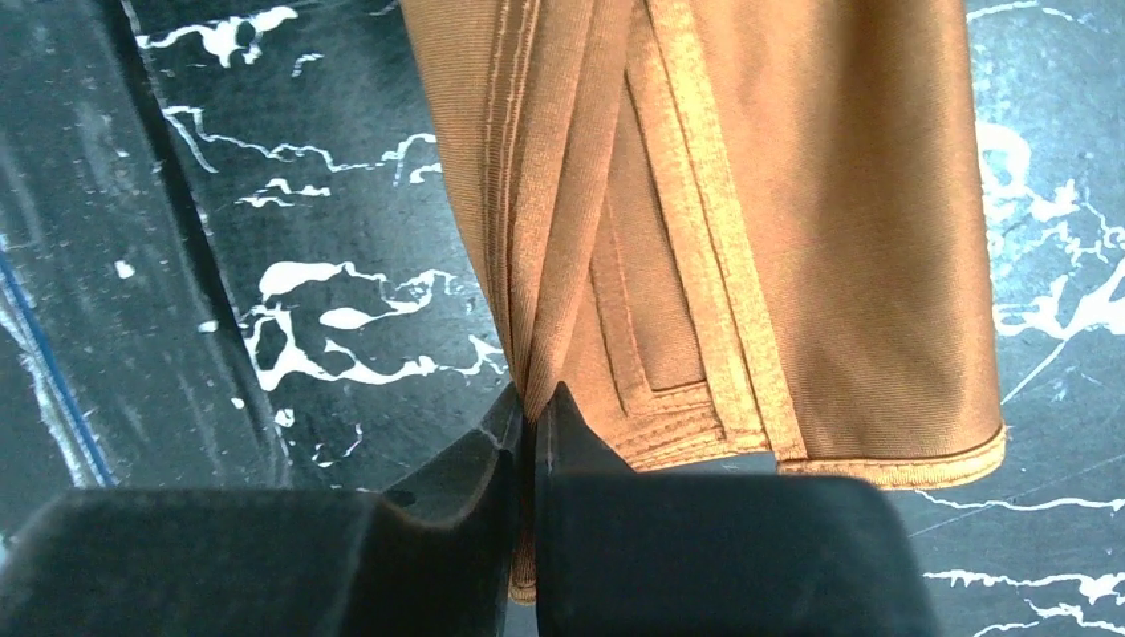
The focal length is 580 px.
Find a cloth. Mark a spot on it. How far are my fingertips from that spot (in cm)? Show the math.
Where the fingertips would meet: at (533, 392), depth ~ 14.9 cm
Cloth: at (709, 151), depth ~ 14.1 cm
Forward = object depth - fingertip depth = 14.1 - 14.9 = -0.8 cm
Right of the fingertips ~ 4.3 cm
Down from the fingertips ~ -6.0 cm
Straight-line distance = sqrt(forward**2 + right**2 + down**2) = sqrt((-0.8)**2 + 4.3**2 + (-6.0)**2) = 7.4 cm
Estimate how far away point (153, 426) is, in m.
0.19
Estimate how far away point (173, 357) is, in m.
0.18
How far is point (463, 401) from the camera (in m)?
0.17
